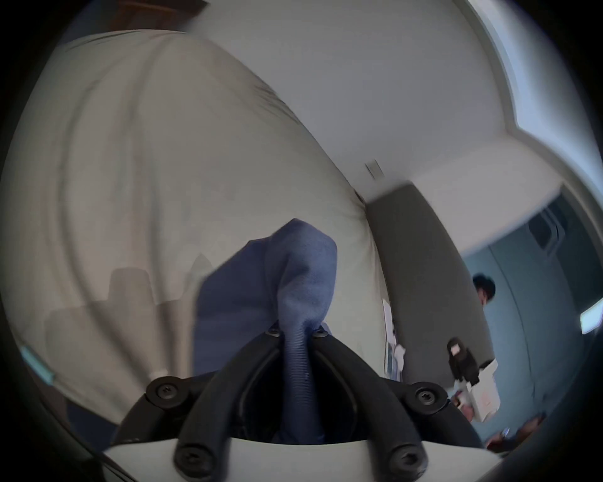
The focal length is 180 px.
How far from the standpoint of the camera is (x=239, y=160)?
1.231ft

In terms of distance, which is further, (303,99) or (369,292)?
(303,99)

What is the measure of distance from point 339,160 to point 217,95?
1.103 m

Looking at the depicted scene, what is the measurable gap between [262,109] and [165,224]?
702mm

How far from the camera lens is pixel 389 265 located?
3.502 ft

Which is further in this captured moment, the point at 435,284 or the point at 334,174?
the point at 334,174

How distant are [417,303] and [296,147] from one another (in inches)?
39.79

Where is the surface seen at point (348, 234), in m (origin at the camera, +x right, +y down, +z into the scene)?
(0.206, -0.031, 0.768)

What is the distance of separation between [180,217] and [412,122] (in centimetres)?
155.8

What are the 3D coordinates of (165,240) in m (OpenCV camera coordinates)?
(-0.176, -0.002, 0.187)

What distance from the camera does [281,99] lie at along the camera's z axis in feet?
3.232

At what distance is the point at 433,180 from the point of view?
120.1cm

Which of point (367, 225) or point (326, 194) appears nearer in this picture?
point (326, 194)

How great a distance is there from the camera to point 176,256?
0.193 meters

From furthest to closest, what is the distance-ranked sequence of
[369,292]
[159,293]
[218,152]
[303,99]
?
1. [303,99]
2. [369,292]
3. [218,152]
4. [159,293]

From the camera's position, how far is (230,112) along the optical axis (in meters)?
0.423

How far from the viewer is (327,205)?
70.4 centimetres

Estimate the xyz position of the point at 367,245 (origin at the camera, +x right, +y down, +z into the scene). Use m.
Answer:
(0.380, 0.018, 0.985)

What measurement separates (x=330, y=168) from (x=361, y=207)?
467mm

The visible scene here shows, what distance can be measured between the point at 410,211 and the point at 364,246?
59.0 centimetres

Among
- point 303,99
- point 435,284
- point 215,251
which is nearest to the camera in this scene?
point 215,251

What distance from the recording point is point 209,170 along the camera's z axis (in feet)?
0.955

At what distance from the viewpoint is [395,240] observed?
1.130 meters
